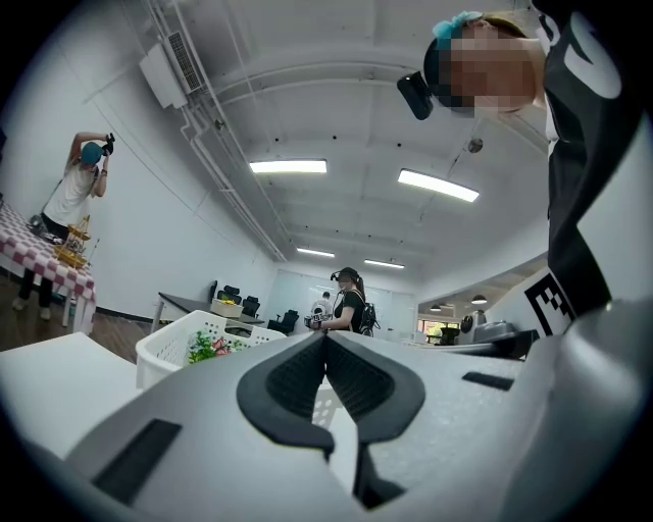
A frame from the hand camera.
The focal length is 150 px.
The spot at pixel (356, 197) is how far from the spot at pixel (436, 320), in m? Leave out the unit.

5.954

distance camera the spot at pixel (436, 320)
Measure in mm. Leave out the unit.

5373

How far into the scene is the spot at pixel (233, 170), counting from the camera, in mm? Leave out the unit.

2780

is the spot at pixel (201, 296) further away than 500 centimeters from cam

no

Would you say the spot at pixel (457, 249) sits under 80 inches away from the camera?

no

